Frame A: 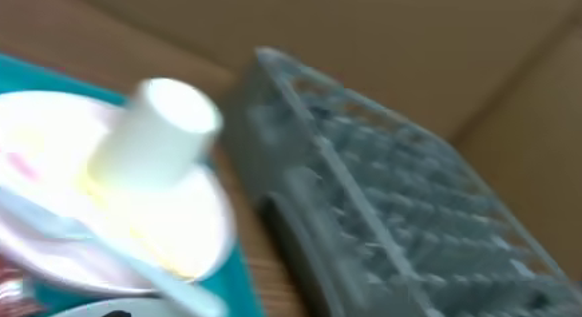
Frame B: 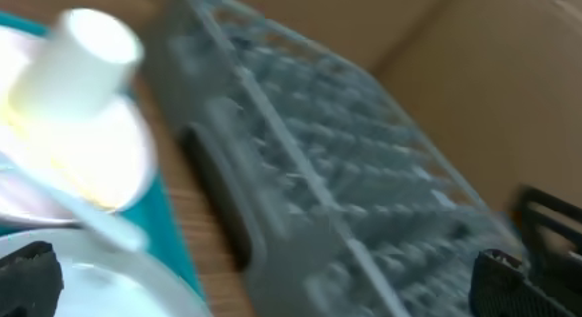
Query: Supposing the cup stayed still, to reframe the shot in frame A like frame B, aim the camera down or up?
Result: Down
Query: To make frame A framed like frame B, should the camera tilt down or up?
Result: Down
